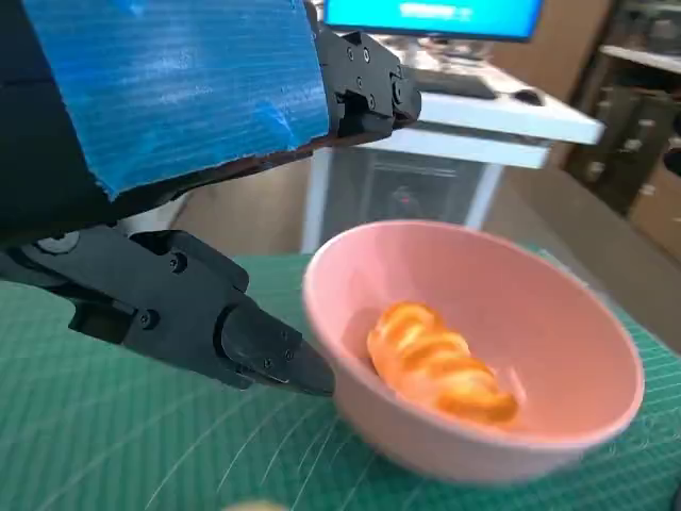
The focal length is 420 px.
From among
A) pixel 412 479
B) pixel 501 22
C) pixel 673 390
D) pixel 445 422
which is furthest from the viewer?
pixel 501 22

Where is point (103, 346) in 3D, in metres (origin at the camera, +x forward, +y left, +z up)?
(0.299, 0.170, -0.064)

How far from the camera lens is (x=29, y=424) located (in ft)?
0.80

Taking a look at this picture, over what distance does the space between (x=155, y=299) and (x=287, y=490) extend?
0.20m

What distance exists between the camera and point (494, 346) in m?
0.30

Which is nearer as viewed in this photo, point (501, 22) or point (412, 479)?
point (412, 479)

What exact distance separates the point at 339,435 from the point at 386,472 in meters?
0.04

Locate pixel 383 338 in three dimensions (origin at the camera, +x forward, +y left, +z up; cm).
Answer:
(26.5, -2.8, -5.1)

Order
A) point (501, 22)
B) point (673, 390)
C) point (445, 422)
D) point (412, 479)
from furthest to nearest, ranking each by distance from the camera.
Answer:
point (501, 22)
point (673, 390)
point (412, 479)
point (445, 422)

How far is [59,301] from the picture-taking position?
1.080 feet

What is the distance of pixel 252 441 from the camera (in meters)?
0.26

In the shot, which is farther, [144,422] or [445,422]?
[144,422]

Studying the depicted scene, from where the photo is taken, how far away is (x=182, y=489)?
226mm

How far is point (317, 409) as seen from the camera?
0.932ft

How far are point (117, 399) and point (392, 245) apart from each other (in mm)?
214

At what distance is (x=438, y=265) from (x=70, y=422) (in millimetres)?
268

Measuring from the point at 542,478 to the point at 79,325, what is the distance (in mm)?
289

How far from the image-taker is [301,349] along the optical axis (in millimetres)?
113

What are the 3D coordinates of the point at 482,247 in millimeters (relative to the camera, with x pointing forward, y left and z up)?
(320, -110, 8)

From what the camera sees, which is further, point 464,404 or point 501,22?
point 501,22

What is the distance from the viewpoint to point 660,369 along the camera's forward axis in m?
0.38

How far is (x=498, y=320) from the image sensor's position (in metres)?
0.31

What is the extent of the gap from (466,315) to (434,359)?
0.284 feet
